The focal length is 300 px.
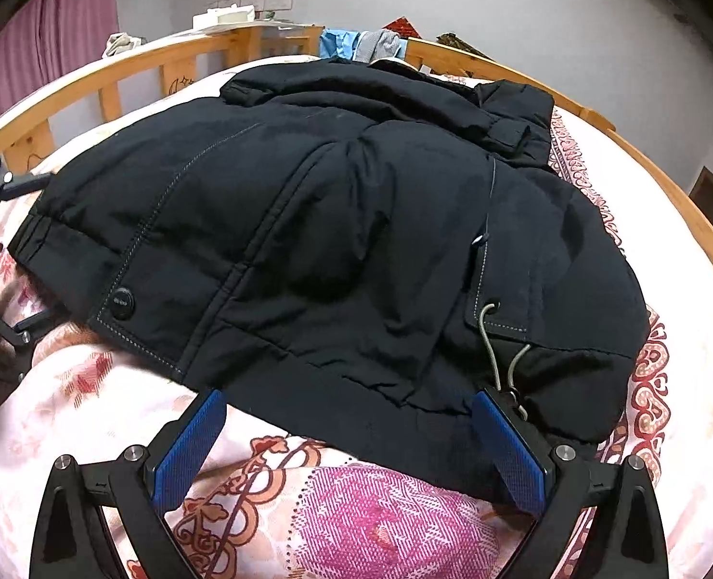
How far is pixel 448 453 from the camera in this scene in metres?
0.12

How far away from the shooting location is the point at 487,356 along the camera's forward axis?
5.15 inches

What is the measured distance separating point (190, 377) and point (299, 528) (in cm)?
9.1

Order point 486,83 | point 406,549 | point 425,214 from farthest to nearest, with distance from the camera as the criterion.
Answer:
point 486,83 > point 425,214 > point 406,549

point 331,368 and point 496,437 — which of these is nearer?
point 496,437

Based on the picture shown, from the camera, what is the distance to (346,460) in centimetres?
12.6

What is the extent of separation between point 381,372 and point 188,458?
0.11 m

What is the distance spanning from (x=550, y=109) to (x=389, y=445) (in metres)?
0.48

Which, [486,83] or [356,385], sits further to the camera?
[486,83]

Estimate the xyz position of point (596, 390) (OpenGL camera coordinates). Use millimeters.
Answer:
(103, -41, -90)

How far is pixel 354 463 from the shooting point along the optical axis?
12.5 centimetres

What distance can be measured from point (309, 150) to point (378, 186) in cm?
4.6

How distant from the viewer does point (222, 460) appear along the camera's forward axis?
0.370ft

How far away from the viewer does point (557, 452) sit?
0.06 metres

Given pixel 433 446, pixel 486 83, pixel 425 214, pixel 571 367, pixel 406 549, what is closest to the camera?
pixel 406 549

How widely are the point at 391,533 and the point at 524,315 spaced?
116 mm

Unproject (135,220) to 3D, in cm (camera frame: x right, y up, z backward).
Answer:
(-11.1, 3.7, -11.6)

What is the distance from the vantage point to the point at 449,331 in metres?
0.14

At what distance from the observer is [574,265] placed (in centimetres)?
12.6

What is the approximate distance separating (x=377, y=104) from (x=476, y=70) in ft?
1.75

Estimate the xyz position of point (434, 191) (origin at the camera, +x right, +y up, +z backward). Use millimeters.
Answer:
(44, 56, -158)

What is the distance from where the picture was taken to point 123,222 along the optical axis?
114mm

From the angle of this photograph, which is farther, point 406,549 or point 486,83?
point 486,83
